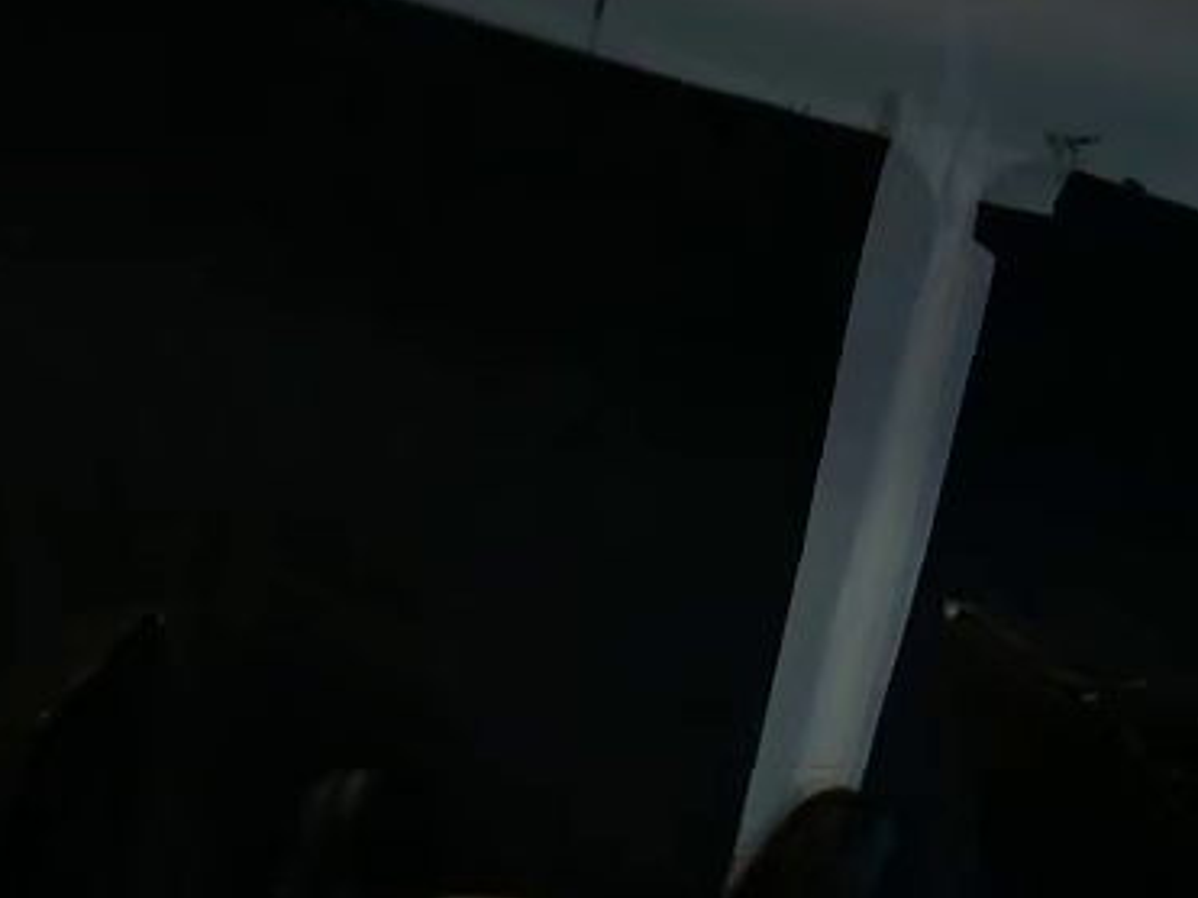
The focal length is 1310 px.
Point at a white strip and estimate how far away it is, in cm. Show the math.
Position in the image: (879, 515)
Edge pixels: (805, 796), (968, 88)
Apparent span = √((968 − 805)² + (796 − 88)²) = 727 px
Actual span ≈ 38.2 cm
Distance from the camera = focal length × actual span / apparent span = 1310 × 38.2 / 727 = 68.8 cm
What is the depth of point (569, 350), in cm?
65.4
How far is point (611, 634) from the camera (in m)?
0.67
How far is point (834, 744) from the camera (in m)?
0.69
